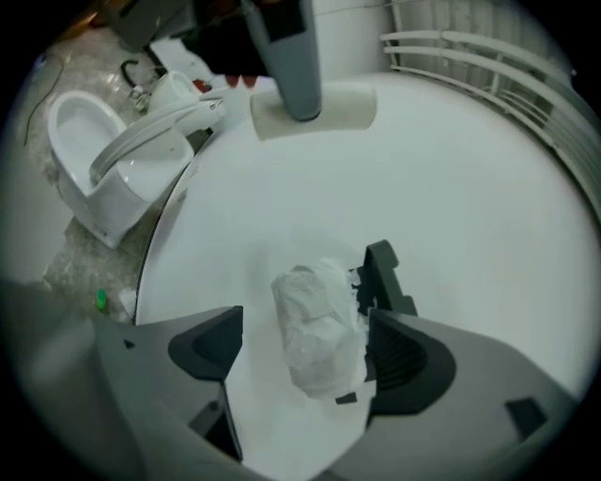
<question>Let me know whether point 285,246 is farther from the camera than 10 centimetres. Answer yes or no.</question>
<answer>Yes</answer>
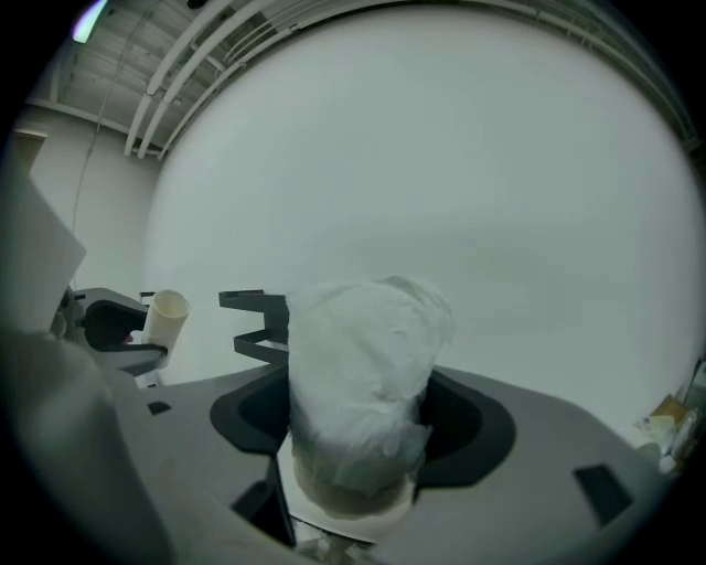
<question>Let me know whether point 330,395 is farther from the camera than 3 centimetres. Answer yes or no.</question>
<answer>Yes</answer>
